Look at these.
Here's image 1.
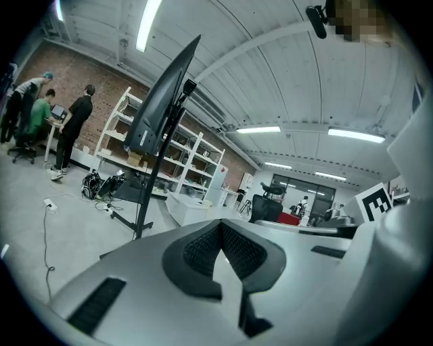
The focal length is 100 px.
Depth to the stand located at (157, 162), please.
0.78 m
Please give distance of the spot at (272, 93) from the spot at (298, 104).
0.57 m
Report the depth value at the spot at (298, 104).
1.49 m
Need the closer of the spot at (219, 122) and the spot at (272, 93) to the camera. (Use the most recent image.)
the spot at (272, 93)
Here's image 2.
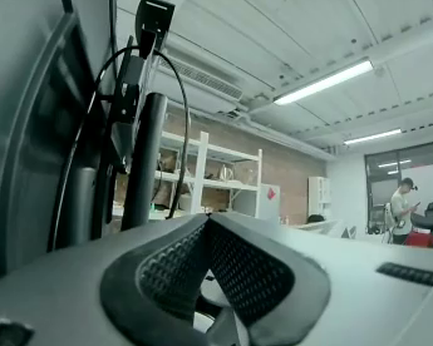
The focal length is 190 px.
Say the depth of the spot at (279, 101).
2.24 m
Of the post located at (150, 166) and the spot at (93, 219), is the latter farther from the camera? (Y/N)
N
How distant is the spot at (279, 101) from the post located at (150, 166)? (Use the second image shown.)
2.28 m
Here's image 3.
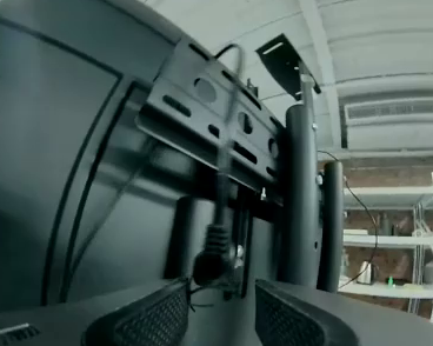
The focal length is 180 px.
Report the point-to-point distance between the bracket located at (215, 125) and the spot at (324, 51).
1.56 m
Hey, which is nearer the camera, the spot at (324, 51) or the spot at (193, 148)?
the spot at (193, 148)
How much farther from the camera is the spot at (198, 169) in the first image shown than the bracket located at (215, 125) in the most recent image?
3.32 m
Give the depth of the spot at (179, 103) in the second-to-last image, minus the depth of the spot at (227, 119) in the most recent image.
2.37 m
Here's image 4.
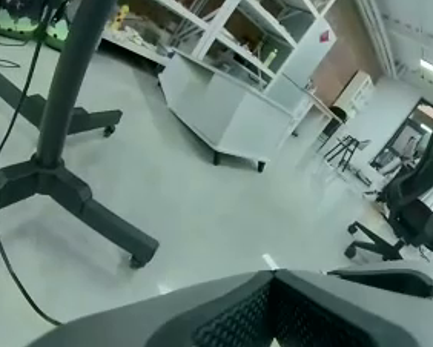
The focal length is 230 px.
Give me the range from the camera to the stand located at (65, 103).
0.39 m
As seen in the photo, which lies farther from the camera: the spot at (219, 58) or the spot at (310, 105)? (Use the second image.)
the spot at (310, 105)
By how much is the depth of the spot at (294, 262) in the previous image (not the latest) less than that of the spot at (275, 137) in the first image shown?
2.76 m
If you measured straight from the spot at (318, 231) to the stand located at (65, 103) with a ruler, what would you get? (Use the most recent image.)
1.27 m
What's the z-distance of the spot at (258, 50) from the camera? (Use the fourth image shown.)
2.61 m
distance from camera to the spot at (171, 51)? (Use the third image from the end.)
1.91 m
